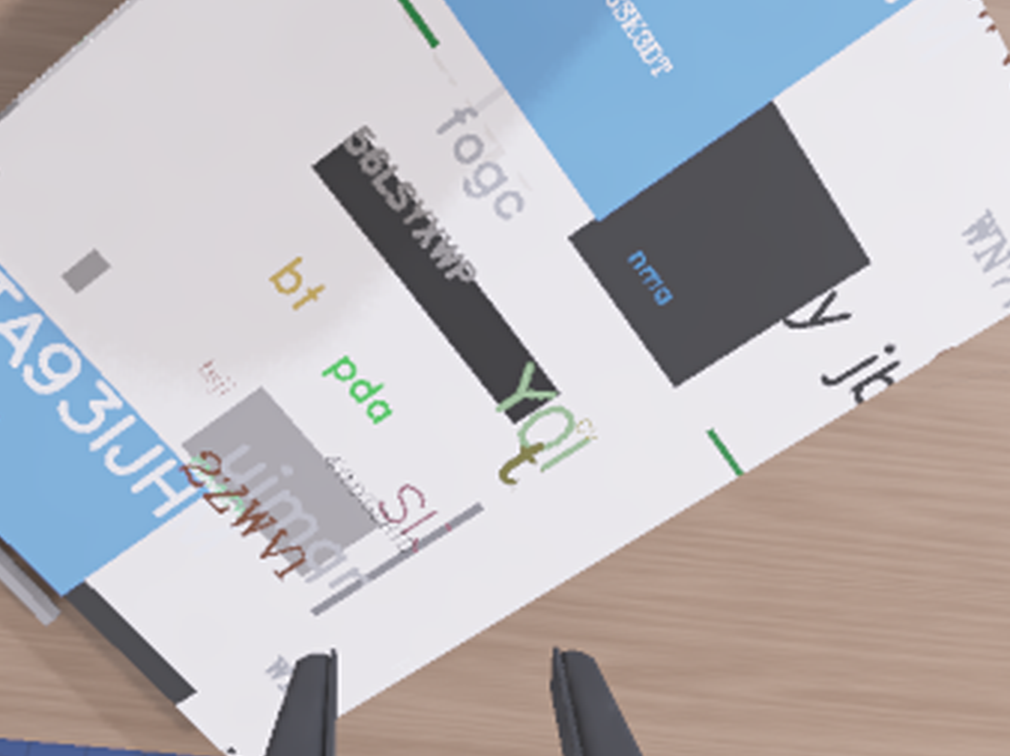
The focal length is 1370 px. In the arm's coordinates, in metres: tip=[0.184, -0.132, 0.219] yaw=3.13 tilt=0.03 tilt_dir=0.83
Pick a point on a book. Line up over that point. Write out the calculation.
Book: at (452, 237)
Where the gripper would land: (427, 274)
Offset right in the image ≈ 0.004 m
Offset up in the image ≈ 0.007 m
Image right, in the arm's axes = (cos(yaw), sin(yaw)) = (cos(3.13), sin(3.13)) = (-1.000, 0.012)
Image up, in the arm's axes = (-sin(yaw), cos(yaw)) = (-0.012, -1.000)
Move = offset right * image right + offset up * image up = 0.004 * (-1.000, 0.012) + 0.007 * (-0.012, -1.000) = (-0.004, -0.007) m
New position = tip + move = (0.184, -0.132) + (-0.004, -0.007) = (0.180, -0.139) m
Distance to move = sqrt((-0.004)^2 + (-0.007)^2) = 0.008 m
Lined up to begin with (within 0.02 m)? 0.008 < 0.02, so yes
